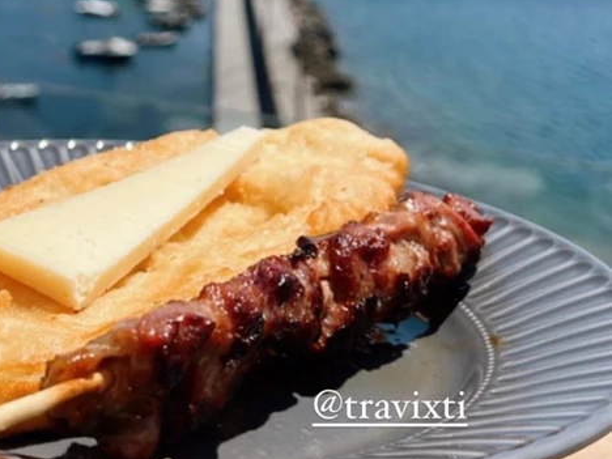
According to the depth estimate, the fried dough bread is 45.2 cm from the camera.
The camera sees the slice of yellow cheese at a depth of 48.7 cm.
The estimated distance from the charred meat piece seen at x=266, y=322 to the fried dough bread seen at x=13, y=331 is 7.2 cm.
